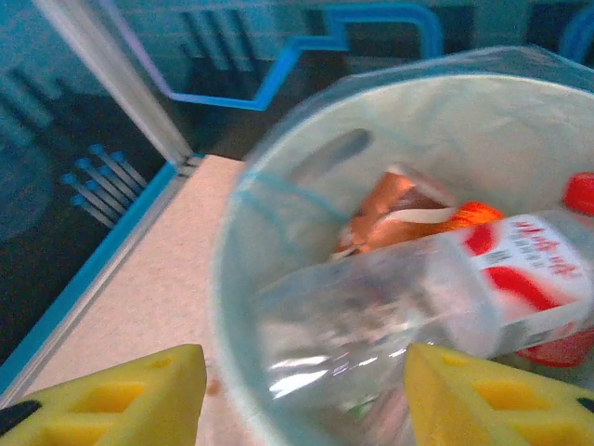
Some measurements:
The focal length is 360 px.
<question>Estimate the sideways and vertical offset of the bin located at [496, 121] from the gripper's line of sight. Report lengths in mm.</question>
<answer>right 142 and up 25</answer>
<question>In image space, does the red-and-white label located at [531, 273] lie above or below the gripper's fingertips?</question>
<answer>above</answer>
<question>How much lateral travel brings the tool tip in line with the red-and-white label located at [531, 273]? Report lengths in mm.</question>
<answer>right 106</answer>
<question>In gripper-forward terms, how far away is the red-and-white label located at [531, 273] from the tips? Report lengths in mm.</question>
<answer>73</answer>
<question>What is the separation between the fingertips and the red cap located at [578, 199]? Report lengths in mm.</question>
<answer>214</answer>
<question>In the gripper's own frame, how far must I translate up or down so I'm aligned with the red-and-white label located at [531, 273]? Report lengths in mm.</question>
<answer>down 21</answer>
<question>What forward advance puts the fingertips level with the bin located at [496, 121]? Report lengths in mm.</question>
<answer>202</answer>
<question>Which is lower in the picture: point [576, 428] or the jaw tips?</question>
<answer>point [576, 428]</answer>
